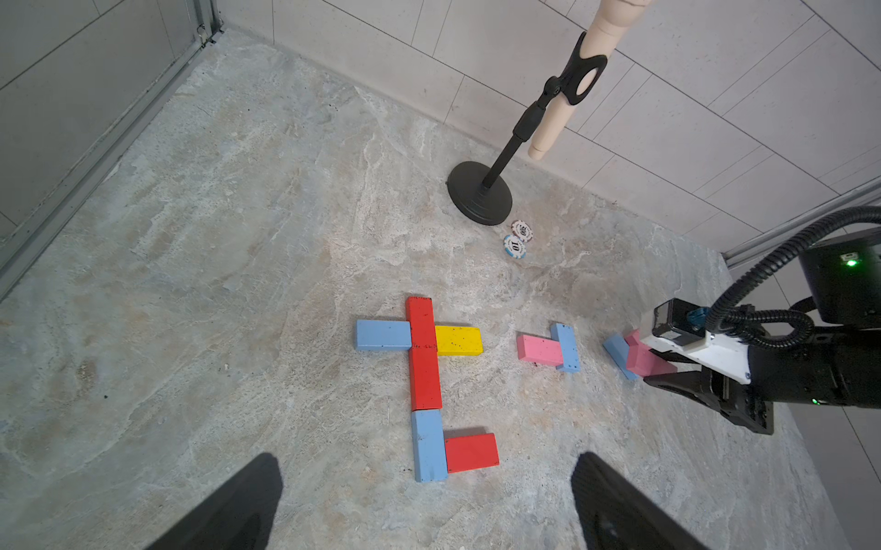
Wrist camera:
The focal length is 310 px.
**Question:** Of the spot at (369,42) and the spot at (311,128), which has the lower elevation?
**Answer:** The spot at (311,128).

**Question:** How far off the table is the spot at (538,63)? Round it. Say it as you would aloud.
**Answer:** Thirteen centimetres.

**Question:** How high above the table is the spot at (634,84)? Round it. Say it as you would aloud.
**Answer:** Seventeen centimetres.

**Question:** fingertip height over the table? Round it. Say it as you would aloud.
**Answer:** Twenty-two centimetres.

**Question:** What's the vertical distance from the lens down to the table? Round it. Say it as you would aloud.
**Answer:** Thirty-two centimetres.

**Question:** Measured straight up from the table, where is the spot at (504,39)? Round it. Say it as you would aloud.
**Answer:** Fourteen centimetres.

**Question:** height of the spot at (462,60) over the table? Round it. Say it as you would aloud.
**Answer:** Nine centimetres.

